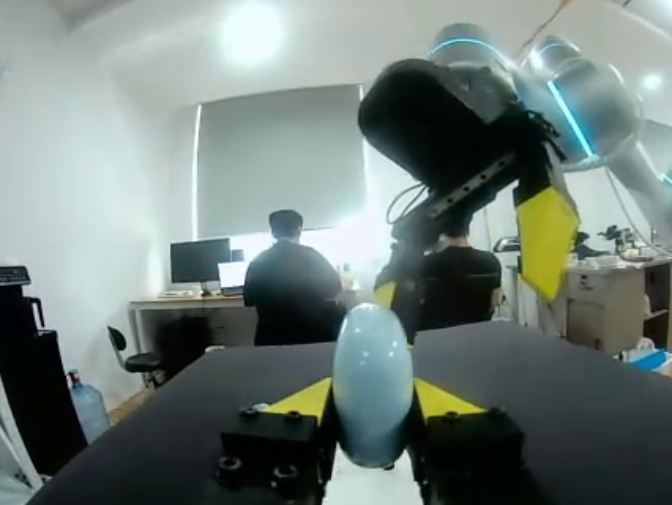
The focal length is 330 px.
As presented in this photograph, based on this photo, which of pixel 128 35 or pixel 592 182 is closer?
pixel 128 35

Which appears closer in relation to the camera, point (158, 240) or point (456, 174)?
point (456, 174)

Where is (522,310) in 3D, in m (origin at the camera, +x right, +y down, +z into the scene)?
(1.479, 0.462, 2.318)

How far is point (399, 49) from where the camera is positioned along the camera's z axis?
86.33 inches

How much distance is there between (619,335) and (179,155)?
358.9cm

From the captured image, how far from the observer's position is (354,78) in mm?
2640

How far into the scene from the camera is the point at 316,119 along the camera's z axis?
2755mm

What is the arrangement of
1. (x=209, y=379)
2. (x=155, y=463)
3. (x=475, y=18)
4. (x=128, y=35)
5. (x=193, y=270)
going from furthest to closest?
(x=193, y=270)
(x=475, y=18)
(x=128, y=35)
(x=209, y=379)
(x=155, y=463)

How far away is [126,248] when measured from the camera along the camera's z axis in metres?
2.111

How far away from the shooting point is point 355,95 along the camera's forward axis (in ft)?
9.025

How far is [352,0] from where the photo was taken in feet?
5.344

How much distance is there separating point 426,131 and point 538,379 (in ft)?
1.134

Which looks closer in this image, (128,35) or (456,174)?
(456,174)

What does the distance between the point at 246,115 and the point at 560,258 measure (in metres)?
3.077

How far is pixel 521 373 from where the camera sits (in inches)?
14.70

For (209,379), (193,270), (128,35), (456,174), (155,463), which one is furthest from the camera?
(193,270)

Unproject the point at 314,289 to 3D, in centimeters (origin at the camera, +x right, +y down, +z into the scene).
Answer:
(-10.9, 18.6, 166.9)

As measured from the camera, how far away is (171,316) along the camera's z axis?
8.140 feet

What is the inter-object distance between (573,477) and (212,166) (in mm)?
3060

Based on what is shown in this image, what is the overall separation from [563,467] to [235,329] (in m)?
2.663

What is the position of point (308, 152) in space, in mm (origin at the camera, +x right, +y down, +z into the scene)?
(-246, -853, 2748)

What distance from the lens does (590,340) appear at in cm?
136.3

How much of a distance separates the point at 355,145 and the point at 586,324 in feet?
7.282
